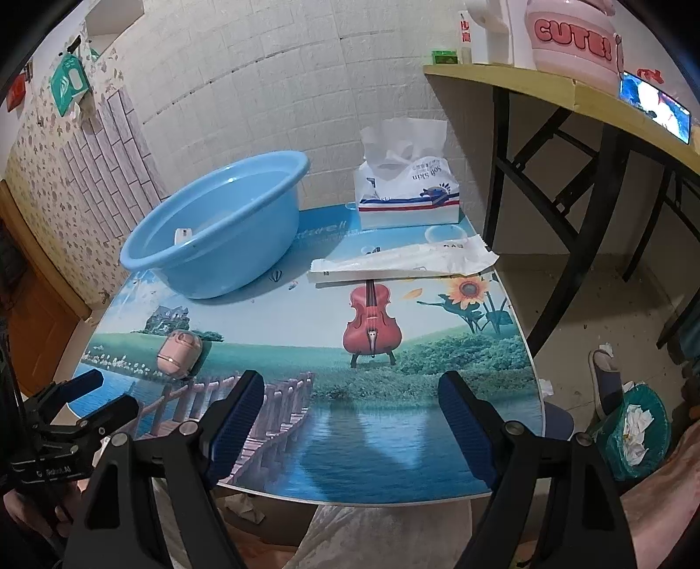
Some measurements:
farther from lens, the glossy table at (372, 438) or the spot at pixel (482, 447) ... the glossy table at (372, 438)
farther from lens, the spot at pixel (299, 407) or the spot at pixel (540, 174) ... the spot at pixel (540, 174)
farther from lens, the spot at pixel (507, 239) or the spot at pixel (516, 402) ... the spot at pixel (507, 239)
farther from lens, the spot at pixel (423, 320) or the spot at pixel (428, 402) ... the spot at pixel (423, 320)
estimated 3D distance, the glossy table at (372, 438) to the spot at pixel (507, 239) ... 0.93 meters
d(the spot at pixel (299, 407), the spot at pixel (540, 174)) ... 0.88 meters
